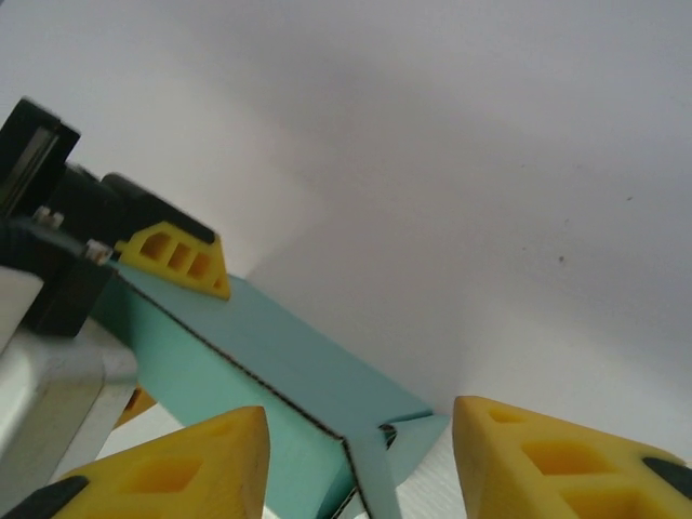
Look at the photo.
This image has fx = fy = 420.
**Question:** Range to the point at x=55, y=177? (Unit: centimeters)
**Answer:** Roughly 12.1 centimeters

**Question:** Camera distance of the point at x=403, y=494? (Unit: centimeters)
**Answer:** Roughly 21.0 centimeters

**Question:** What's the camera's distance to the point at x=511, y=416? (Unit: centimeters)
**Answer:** Roughly 7.9 centimeters

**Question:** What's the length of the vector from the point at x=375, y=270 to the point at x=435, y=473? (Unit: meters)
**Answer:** Roughly 0.110 meters

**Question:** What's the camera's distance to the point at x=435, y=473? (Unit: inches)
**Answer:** Roughly 8.2 inches

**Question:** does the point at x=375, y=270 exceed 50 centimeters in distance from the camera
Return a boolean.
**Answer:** False

